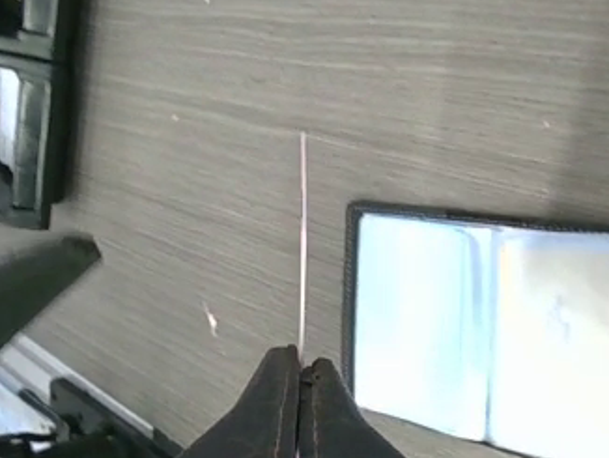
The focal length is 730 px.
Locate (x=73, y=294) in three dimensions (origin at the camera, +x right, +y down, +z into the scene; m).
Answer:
(-0.177, 0.051, 0.562)

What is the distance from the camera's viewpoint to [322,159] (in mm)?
373

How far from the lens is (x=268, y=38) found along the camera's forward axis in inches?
15.37

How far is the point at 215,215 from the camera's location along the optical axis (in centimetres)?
43.4

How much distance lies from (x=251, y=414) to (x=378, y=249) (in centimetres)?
24.6

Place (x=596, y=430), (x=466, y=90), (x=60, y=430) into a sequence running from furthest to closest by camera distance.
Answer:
(x=60, y=430) → (x=466, y=90) → (x=596, y=430)

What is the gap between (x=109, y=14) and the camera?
1.600 feet

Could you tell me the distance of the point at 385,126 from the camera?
1.129ft

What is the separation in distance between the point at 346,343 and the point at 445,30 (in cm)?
15.6

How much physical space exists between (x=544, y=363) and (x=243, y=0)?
0.244 m

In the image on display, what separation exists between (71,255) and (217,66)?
0.232 metres

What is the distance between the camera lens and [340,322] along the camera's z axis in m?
0.376

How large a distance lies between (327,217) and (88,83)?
0.231 meters

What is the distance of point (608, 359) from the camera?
0.902ft

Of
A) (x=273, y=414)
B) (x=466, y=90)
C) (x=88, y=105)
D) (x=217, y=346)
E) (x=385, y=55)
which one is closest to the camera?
(x=273, y=414)

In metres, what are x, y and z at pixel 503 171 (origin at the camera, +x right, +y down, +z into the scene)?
(0.083, -0.024, 0.305)

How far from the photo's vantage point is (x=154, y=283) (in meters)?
0.486

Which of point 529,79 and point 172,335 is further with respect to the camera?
point 172,335

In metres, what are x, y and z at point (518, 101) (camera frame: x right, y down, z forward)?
(0.086, -0.051, 0.297)

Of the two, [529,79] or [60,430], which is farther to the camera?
[60,430]

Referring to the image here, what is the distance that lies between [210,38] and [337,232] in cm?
13.9

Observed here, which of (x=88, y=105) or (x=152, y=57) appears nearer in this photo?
(x=152, y=57)

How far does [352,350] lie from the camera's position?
0.367 m
